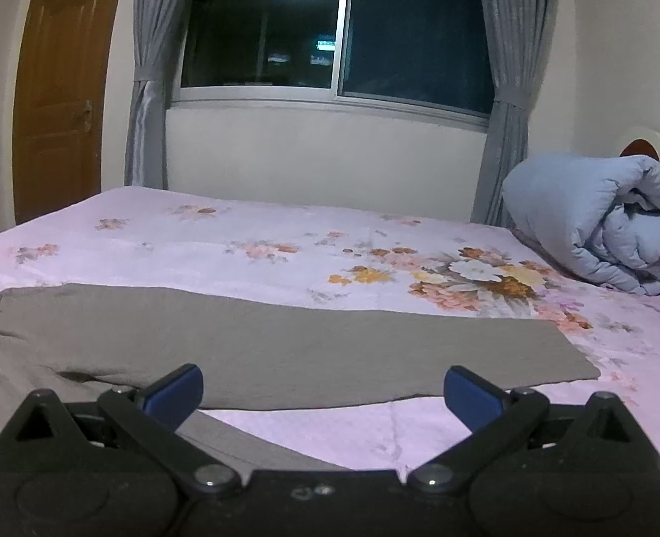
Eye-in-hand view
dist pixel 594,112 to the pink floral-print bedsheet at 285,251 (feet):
5.4
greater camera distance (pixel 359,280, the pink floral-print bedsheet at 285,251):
pink floral-print bedsheet at 285,251
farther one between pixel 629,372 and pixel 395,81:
pixel 395,81
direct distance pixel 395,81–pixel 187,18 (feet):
3.7
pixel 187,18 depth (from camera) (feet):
4.9
